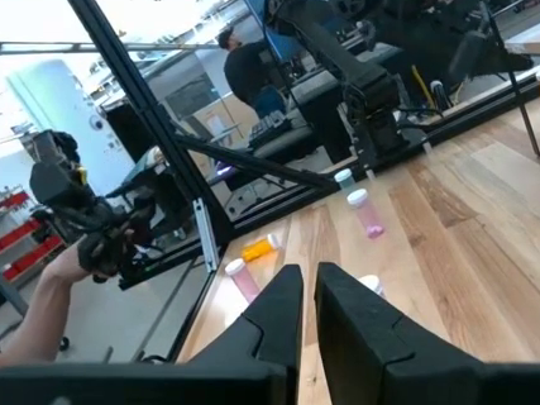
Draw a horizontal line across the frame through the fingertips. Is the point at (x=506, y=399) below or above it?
Below.
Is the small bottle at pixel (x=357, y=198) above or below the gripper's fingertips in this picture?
Above.
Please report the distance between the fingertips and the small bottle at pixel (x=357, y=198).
About 421 mm.
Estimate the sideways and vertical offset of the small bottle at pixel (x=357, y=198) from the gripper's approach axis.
Right: 96 mm, down: 111 mm.
